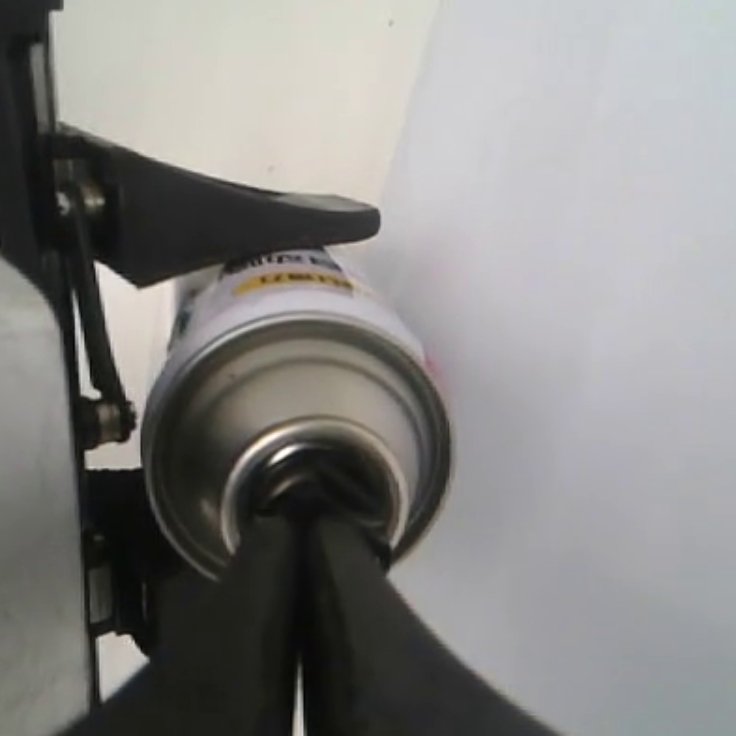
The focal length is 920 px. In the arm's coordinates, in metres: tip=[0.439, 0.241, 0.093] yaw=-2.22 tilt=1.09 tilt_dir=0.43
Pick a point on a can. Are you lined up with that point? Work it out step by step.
Can: at (294, 377)
Where the gripper would land if lowered vertically: (298, 634)
Offset right in the image ≈ -0.024 m
Offset up in the image ≈ 0.036 m
Image right, in the arm's axes = (cos(yaw), sin(yaw)) = (cos(-2.22), sin(-2.22)) = (-0.605, -0.797)
Image up, in the arm's axes = (-sin(yaw), cos(yaw)) = (0.797, -0.605)
Move = offset right × image right + offset up × image up = -0.024 × (-0.605, -0.797) + 0.036 × (0.797, -0.605) = (0.043, -0.003) m
New position = tip + move = (0.439, 0.241) + (0.043, -0.003) = (0.482, 0.238) m
Length of the move = √(0.043² + (-0.003)²) = 0.043 m
Lined up (within 0.02 m)? 0.043 ≥ 0.02, so no
